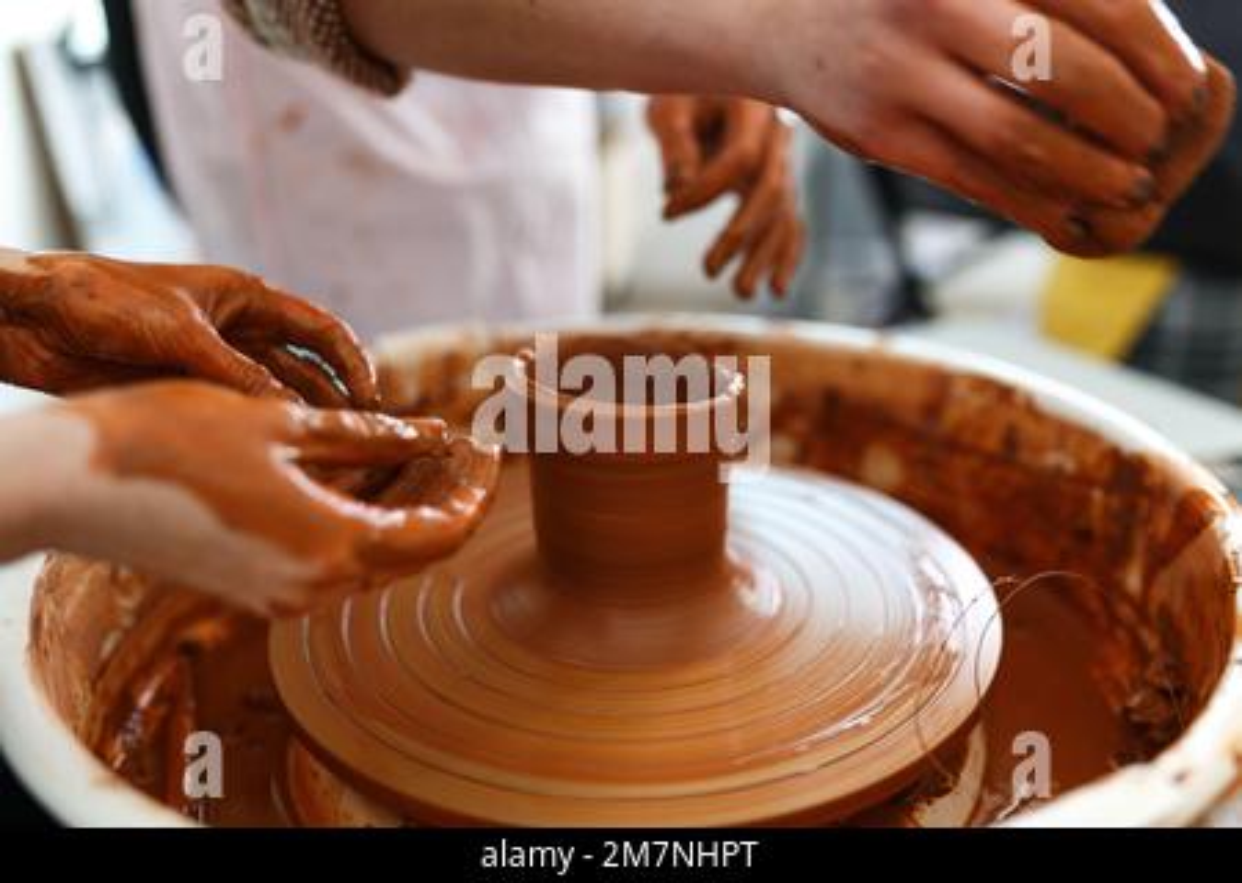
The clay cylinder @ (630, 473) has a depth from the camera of 801 mm.
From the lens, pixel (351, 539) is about 642 mm away.
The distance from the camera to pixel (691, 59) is 760 mm.
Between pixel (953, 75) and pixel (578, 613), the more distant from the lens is pixel (578, 613).
